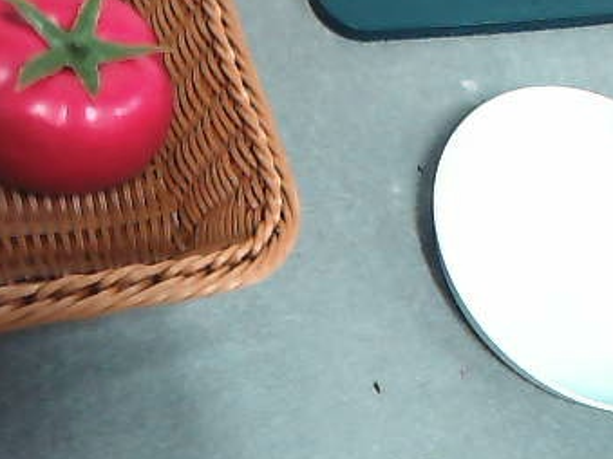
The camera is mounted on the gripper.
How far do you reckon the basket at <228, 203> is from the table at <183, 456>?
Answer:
~10.2 cm
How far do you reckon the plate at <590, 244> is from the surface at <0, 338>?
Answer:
~28.5 cm
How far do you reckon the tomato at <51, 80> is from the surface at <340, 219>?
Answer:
~14.6 cm
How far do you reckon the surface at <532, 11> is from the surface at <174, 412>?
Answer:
~31.8 cm
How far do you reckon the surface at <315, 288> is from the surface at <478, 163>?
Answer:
~11.6 cm
